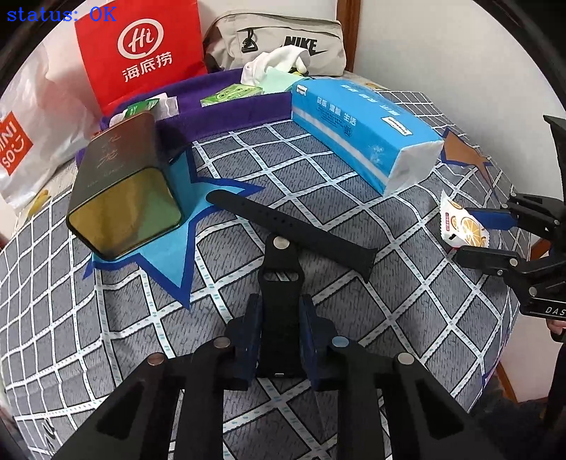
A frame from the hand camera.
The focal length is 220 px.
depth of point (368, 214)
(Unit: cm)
The estimated depth of point (368, 214) from the camera is 16 cm.
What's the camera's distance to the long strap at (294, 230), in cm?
From the lens, the long strap at (294, 230) is about 14 cm away.
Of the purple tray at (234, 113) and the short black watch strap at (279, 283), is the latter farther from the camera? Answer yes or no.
No
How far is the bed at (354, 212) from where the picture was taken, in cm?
From the look of it, the bed at (354, 212) is 16 cm from the camera.
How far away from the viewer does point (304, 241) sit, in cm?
The distance from the camera to point (304, 241) is 14 cm.
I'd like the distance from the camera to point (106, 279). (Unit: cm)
Along the camera's viewing axis, point (106, 279) is 13 cm out.
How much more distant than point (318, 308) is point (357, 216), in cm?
The extra depth of point (357, 216) over point (318, 308) is 3 cm.
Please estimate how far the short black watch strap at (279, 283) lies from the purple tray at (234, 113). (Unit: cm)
As the crow flies, the short black watch strap at (279, 283) to the purple tray at (234, 113) is 20 cm.
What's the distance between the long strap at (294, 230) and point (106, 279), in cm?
The long strap at (294, 230) and point (106, 279) are 15 cm apart.
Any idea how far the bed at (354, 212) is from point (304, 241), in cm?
Straight-line distance, the bed at (354, 212) to point (304, 241): 5 cm.
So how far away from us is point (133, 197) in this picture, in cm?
From where the picture was taken, point (133, 197) is about 11 cm away.
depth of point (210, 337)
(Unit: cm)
Point (210, 337) sits 11 cm from the camera.
